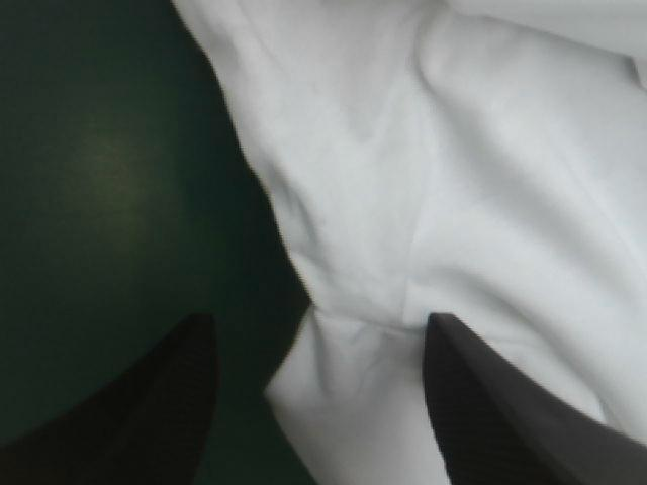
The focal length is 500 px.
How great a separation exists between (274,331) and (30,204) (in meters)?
0.076

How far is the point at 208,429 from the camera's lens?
113mm

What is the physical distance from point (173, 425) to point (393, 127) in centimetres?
7.8

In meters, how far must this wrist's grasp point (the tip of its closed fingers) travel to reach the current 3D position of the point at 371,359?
0.017

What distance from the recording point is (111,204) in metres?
0.136

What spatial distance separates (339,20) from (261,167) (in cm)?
3.7

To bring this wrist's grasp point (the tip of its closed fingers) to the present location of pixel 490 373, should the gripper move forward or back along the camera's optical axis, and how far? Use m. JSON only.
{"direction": "back", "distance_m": 0.032}

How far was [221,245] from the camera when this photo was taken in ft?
0.457

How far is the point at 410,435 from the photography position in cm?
13.4

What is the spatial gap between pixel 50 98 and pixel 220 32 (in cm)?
4.9

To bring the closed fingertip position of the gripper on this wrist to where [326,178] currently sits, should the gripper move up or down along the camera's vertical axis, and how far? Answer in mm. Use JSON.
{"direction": "up", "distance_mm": 41}

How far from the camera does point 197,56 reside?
0.396 ft

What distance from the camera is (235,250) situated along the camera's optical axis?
140mm

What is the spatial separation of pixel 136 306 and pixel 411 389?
0.082 meters

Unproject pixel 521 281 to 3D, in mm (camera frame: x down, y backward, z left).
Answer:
(16, -125, -50)

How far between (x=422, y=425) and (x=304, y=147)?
0.080m

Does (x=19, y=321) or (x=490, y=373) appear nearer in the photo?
(x=490, y=373)

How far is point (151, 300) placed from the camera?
14.7 centimetres

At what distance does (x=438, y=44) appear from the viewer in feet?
0.374

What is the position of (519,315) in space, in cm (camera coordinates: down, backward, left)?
(2.6, -13.1, -5.2)

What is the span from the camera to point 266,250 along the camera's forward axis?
0.140 m

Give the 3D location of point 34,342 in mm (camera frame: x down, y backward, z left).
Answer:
(38, -153, 86)

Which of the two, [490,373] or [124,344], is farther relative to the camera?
[124,344]

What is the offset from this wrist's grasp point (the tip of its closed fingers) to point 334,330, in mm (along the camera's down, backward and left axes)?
(-3, -5, -2)
